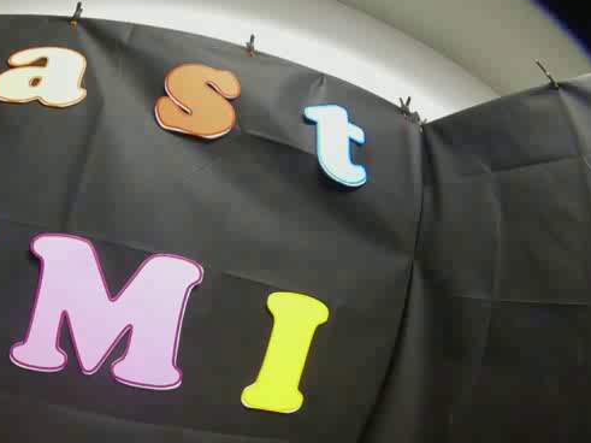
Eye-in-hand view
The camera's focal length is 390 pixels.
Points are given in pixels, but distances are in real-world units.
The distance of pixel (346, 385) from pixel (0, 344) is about 789 millimeters.
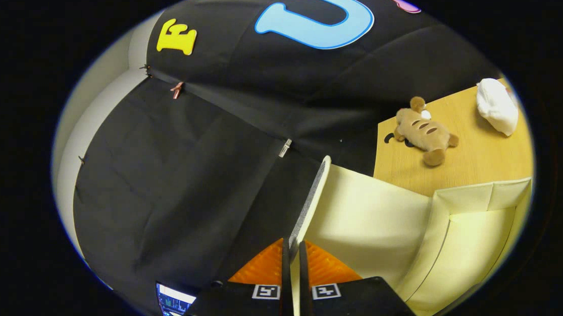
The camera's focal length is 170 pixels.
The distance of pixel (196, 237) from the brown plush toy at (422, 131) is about 925 millimeters.
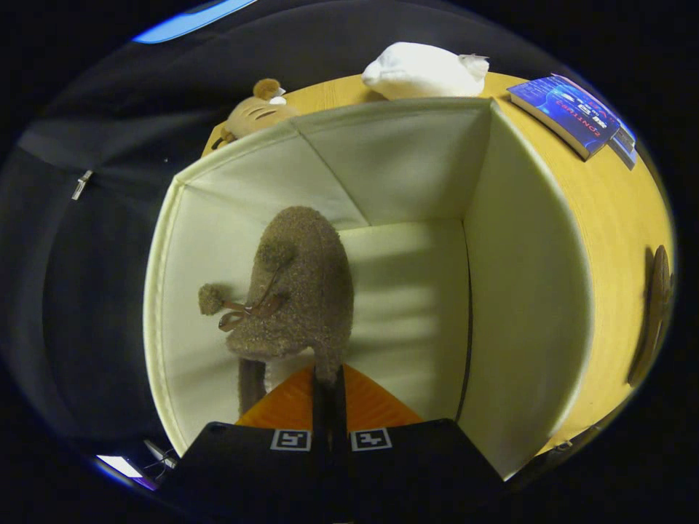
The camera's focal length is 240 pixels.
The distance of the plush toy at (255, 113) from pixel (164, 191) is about 536 millimeters.
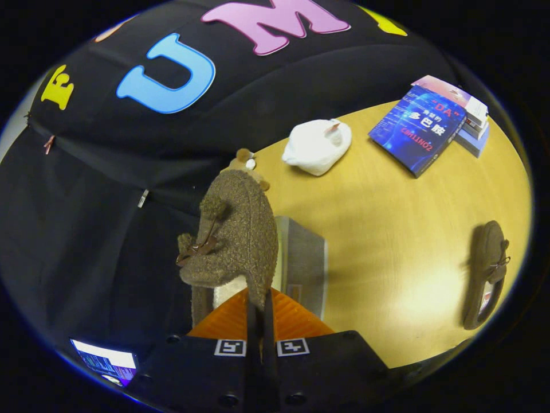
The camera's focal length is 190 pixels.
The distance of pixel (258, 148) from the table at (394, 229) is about 612 millimeters.
